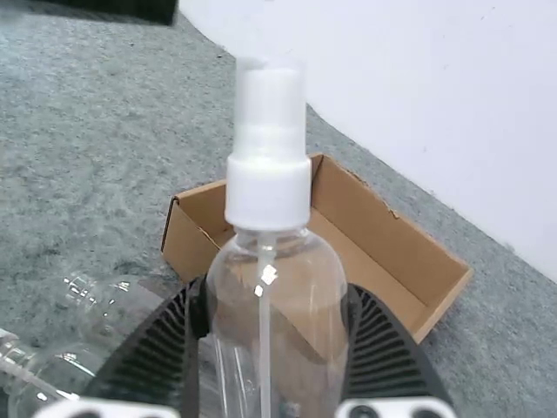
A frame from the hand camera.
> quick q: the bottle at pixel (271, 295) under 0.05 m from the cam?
Nope.
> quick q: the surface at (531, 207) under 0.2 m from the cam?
Nope.
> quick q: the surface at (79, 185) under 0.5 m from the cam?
Yep.
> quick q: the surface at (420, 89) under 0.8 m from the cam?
Yep.
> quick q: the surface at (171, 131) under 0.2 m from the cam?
Nope.
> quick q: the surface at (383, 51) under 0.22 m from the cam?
Nope.
